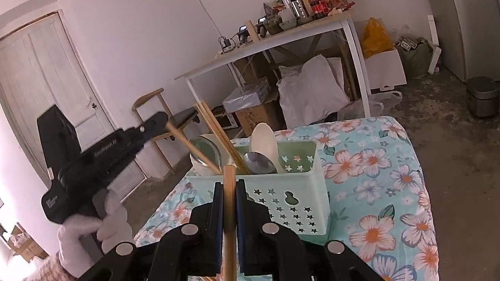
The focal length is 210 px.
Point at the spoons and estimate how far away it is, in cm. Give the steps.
Pixel: (261, 162)
Edge pixels: (244, 163), (272, 162)
Size in the image = √((272 − 244)² + (163 − 162)²) = 28 px
Physical size ≈ 3.2 cm
Distance = focal length × physical size ÷ size in the image = 210 × 3.2 ÷ 28 = 24.0 cm
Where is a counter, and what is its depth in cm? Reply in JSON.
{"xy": [385, 184], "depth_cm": 25.9}
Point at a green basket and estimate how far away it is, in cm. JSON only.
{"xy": [285, 195], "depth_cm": 22.8}
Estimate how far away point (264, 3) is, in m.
1.720
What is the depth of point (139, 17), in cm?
176.6
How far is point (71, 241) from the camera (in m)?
0.155
